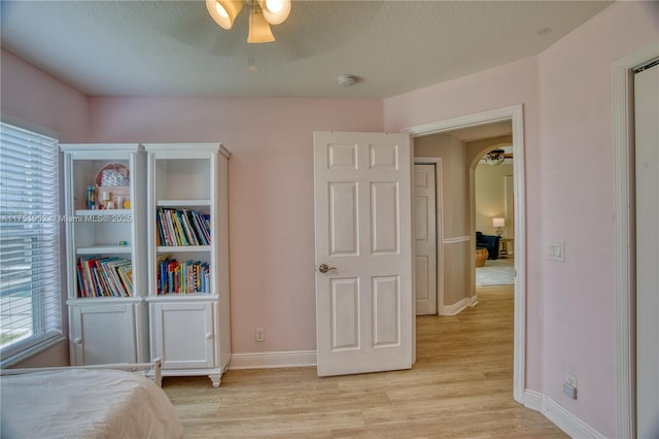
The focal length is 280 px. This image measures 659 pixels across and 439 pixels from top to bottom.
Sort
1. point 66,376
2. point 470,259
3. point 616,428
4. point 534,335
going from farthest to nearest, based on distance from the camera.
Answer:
point 470,259 → point 534,335 → point 616,428 → point 66,376

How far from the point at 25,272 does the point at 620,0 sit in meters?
3.92

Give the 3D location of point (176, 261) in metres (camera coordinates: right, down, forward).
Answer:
(-1.31, 0.36, 2.38)

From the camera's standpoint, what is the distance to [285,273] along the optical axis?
2580 millimetres

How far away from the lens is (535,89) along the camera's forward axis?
6.30ft

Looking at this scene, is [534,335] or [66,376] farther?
[534,335]

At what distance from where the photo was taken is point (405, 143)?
2424 millimetres

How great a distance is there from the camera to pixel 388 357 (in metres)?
2.42

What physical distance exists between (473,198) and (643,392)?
3251mm

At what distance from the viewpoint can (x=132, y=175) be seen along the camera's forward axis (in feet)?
7.09

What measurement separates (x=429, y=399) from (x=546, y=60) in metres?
2.50

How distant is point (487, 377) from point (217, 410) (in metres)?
2.15

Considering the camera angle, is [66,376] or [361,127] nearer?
[66,376]

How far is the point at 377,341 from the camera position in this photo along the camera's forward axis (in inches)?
94.8

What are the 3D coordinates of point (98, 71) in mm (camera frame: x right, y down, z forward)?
(-1721, -1100, 2061)

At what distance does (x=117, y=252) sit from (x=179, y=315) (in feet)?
2.38

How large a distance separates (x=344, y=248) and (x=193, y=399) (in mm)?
1632

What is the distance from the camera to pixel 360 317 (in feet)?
7.84

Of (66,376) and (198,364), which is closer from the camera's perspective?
(66,376)

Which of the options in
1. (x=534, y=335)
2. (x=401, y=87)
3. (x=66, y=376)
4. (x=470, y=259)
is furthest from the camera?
(x=470, y=259)

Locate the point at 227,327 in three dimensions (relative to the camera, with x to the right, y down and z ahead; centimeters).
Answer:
(-90, 94, 243)

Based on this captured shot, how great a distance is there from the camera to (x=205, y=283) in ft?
7.55

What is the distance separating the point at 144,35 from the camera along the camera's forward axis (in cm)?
166
